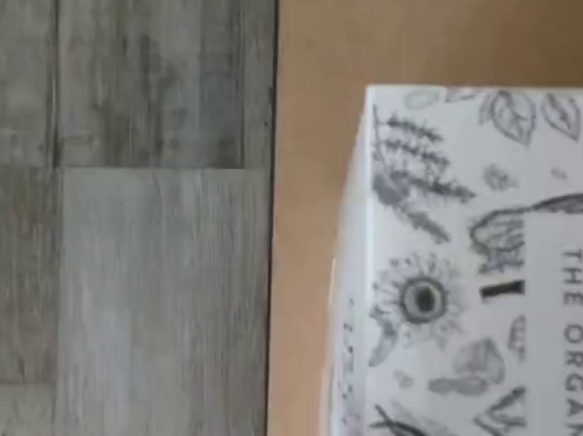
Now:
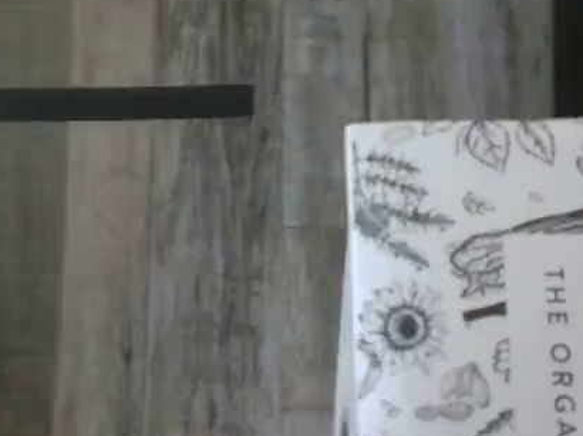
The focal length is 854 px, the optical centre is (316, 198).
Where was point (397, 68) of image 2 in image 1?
out of view
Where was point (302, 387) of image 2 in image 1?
out of view
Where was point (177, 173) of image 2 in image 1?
out of view
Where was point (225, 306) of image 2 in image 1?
out of view
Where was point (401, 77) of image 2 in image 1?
out of view
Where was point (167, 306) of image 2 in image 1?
out of view
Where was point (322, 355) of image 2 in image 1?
out of view
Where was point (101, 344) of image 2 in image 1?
out of view
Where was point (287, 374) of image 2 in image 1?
out of view
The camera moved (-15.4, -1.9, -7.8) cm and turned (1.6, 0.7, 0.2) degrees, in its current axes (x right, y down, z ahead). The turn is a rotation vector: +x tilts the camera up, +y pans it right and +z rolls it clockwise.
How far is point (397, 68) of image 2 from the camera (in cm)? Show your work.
In image 1: out of view, so can't triangulate
Estimated depth ≈ 48.2 cm
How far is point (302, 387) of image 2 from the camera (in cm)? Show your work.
In image 1: out of view, so can't triangulate
Estimated depth ≈ 45.6 cm
